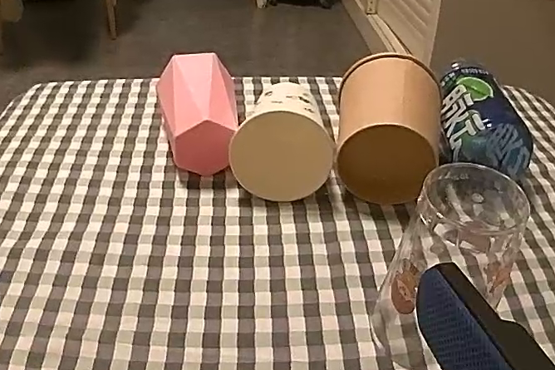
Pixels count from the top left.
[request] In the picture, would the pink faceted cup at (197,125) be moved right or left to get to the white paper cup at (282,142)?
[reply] right
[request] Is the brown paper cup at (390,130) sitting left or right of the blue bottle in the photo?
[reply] left
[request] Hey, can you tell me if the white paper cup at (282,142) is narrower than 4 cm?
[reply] no
